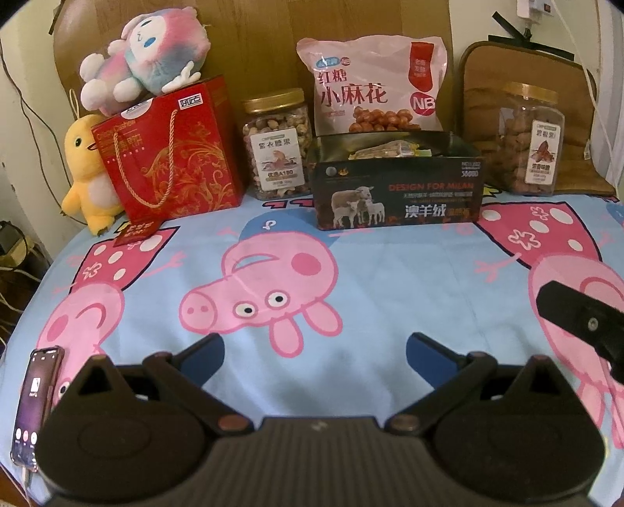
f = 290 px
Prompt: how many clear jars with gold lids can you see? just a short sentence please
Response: there are two clear jars with gold lids.

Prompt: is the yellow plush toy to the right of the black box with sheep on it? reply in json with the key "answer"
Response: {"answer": "no"}

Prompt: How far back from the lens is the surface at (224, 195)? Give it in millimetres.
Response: About 407 mm.

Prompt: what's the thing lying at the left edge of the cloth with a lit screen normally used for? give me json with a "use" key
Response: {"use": "making calls, messaging and running apps"}

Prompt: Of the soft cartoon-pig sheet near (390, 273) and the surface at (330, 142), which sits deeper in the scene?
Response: The surface at (330, 142).

